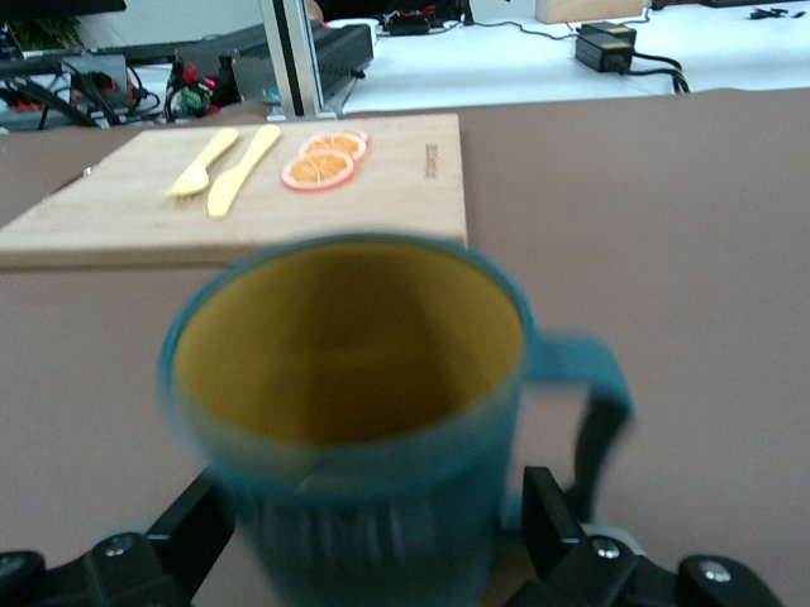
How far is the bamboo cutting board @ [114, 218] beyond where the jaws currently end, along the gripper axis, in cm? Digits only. 19
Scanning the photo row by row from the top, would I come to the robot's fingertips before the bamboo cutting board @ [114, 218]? no
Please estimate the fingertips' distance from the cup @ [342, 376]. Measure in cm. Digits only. 4
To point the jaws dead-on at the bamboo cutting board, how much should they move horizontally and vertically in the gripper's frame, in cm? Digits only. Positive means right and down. (-20, -11)
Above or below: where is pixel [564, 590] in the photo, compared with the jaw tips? below
